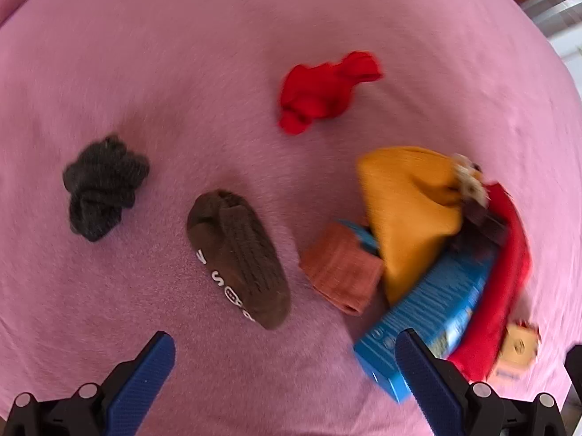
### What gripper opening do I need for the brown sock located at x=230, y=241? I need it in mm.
45 millimeters

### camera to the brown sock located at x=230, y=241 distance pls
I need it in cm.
16.0 centimeters

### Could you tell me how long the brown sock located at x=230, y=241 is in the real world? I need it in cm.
9.7 centimeters

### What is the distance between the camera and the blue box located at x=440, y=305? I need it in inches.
6.9 inches

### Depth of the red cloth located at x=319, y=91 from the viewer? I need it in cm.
16.8 centimeters

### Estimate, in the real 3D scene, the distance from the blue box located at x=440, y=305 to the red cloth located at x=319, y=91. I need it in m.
0.177 meters

